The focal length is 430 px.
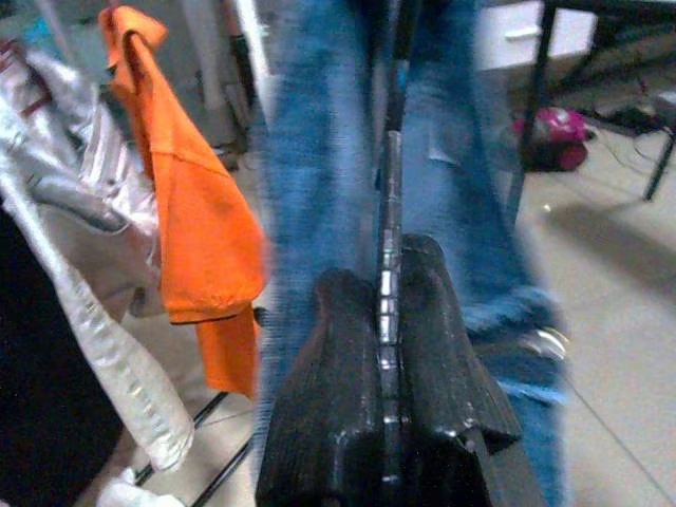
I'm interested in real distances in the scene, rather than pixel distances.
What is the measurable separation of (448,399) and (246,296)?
57.5 centimetres

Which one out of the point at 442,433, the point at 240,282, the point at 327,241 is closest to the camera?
the point at 442,433

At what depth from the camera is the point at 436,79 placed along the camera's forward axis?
0.536ft

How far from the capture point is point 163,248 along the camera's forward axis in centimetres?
55.2

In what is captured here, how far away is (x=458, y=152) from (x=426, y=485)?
12.6 centimetres

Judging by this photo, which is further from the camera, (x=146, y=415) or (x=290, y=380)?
(x=146, y=415)

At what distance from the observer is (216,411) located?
93.3 centimetres

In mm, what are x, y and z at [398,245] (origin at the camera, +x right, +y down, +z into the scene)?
(11, -2, 85)

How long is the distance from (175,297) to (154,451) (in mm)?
188

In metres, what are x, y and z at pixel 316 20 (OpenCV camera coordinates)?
(-0.008, -0.074, 0.136)

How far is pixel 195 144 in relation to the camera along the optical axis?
0.568 metres

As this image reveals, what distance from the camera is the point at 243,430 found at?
892 mm

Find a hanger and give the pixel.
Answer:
[390, 179]

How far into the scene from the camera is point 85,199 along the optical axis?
466 millimetres

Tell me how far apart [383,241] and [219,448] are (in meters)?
0.915

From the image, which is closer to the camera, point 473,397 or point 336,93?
point 473,397

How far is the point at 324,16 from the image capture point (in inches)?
5.42

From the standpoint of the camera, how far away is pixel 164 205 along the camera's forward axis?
0.546 m
